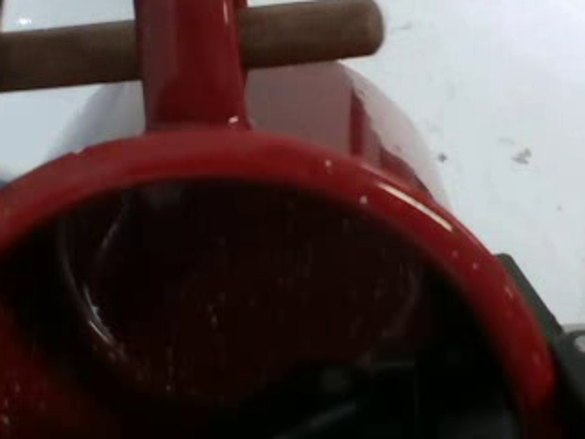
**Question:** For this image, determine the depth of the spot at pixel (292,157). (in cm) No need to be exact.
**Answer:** 13 cm

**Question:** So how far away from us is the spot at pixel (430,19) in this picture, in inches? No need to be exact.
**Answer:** 23 in

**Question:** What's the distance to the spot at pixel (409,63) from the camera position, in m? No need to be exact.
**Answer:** 0.57 m

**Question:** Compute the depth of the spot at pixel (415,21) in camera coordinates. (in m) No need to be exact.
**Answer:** 0.58 m

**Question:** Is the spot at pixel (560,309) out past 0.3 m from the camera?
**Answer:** Yes

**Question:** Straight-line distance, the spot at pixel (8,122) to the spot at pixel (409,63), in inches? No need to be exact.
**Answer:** 8 in

